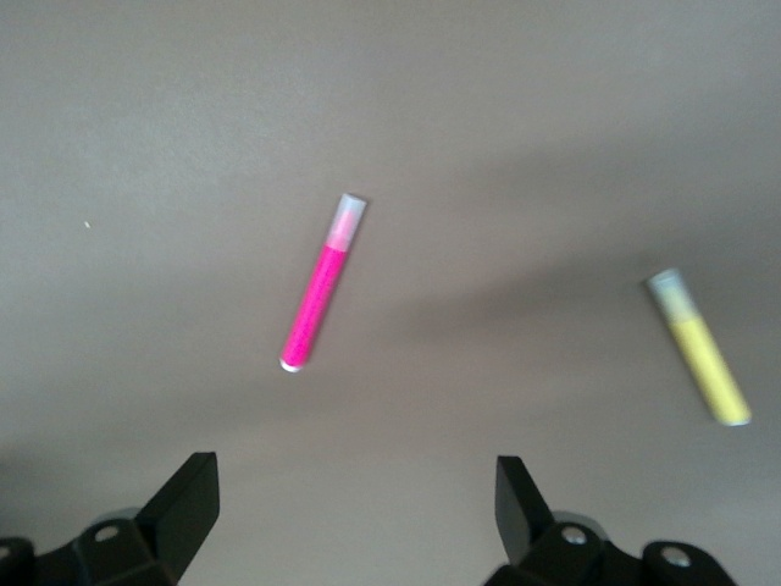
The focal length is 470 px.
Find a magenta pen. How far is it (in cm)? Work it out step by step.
Pixel: (334, 250)
Endpoints: (288, 370), (355, 197)
Size in pixels = √((355 − 288)² + (370 − 197)²) = 186 px
Physical size ≈ 13.1 cm
Depth = focal length × physical size / size in pixels = 470 × 13.1 / 186 = 33.1 cm
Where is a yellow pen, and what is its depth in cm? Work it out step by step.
Pixel: (690, 330)
Endpoints: (685, 357), (714, 342)
Size in pixels = √((714 − 685)² + (357 − 342)²) = 33 px
Physical size ≈ 2.3 cm
Depth = focal length × physical size / size in pixels = 470 × 2.3 / 33 = 32.8 cm
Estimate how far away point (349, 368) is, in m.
0.348
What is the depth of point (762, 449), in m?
0.355
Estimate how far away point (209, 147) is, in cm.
30.6
